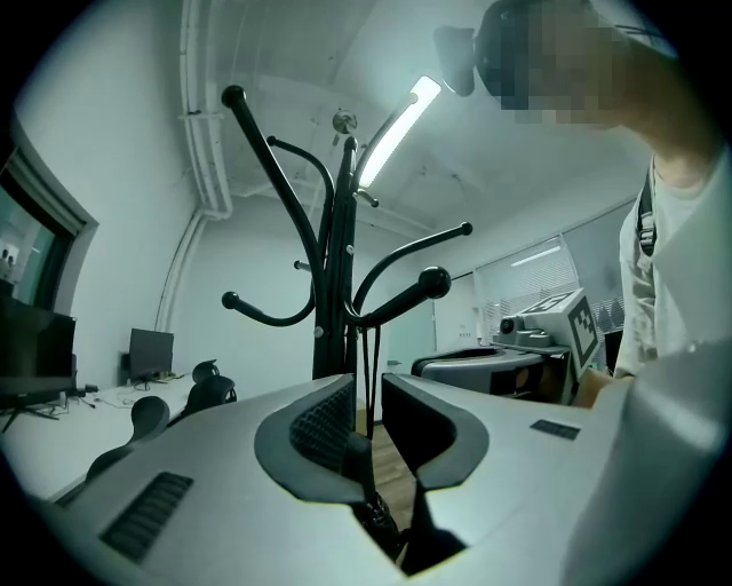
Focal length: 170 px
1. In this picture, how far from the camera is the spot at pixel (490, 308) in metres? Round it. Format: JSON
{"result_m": 2.2}
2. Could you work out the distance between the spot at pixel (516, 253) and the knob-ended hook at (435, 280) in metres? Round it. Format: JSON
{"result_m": 2.8}
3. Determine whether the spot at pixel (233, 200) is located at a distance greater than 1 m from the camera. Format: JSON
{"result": true}
